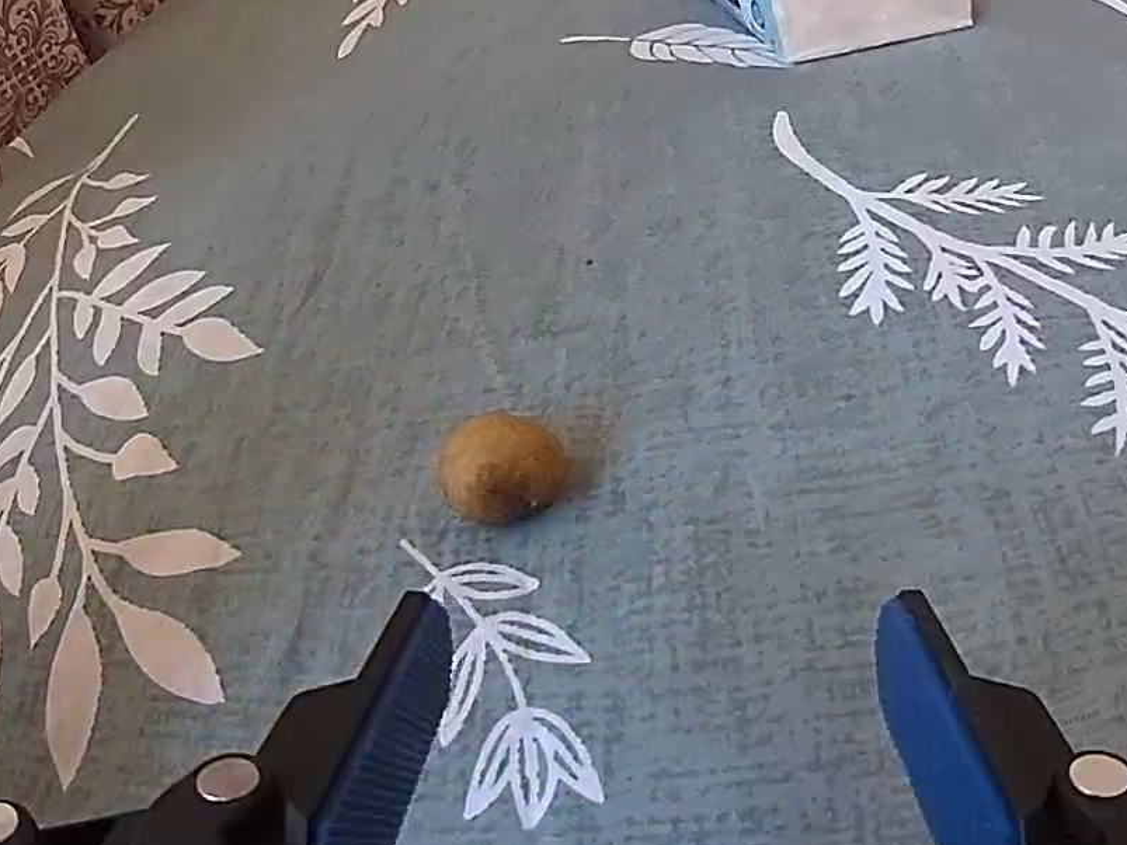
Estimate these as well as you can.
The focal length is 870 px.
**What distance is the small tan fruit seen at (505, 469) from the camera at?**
18.5 cm.

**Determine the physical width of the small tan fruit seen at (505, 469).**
2.8 cm.

